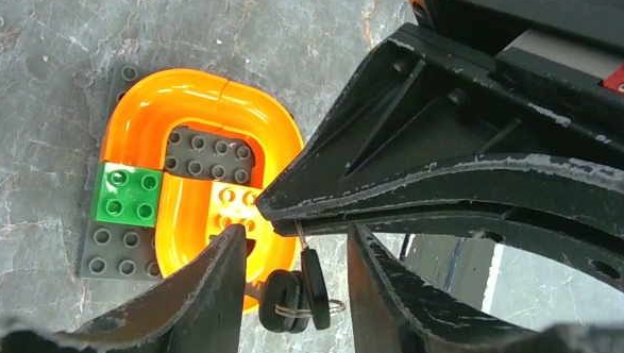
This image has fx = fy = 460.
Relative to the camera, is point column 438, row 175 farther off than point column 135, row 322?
Yes.
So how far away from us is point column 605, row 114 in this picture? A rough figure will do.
Approx. 10 cm.
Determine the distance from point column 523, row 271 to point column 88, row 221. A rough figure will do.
Approx. 43 cm.
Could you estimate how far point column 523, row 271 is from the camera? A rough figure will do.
Approx. 49 cm.
